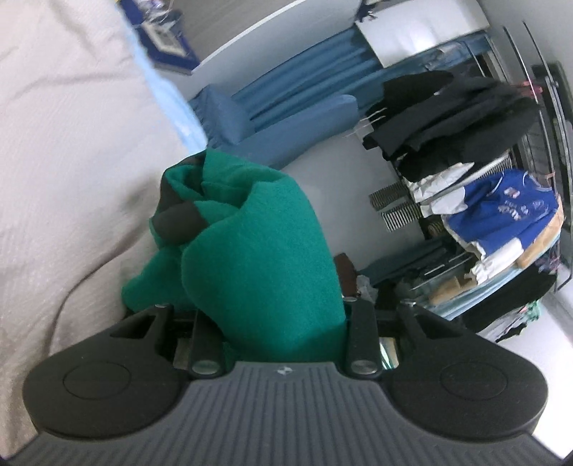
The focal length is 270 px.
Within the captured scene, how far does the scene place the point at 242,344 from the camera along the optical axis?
0.073 metres

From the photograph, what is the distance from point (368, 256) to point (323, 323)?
2.147 metres

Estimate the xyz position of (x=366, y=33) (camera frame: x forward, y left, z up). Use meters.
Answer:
(1.410, -0.522, 1.285)

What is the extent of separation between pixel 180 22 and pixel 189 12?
84 millimetres

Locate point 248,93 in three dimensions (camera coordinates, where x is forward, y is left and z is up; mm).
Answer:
(1668, 278, 907)

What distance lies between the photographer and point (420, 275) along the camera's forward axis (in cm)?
129.1

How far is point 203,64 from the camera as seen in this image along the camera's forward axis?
930 mm

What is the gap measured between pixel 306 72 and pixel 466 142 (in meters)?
1.223

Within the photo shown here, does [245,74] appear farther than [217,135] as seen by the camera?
Yes

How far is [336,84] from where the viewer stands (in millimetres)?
1631

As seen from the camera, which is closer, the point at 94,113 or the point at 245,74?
the point at 94,113

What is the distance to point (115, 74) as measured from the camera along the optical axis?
9.84 inches

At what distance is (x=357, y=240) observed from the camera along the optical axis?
81.02 inches

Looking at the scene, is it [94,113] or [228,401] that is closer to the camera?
[228,401]

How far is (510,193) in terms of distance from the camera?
1059mm

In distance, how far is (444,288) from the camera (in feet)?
3.901

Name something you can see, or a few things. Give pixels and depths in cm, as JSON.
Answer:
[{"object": "bed", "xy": [72, 143], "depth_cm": 17.7}, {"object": "green garment", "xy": [258, 258], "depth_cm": 7.3}]

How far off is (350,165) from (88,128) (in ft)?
5.824
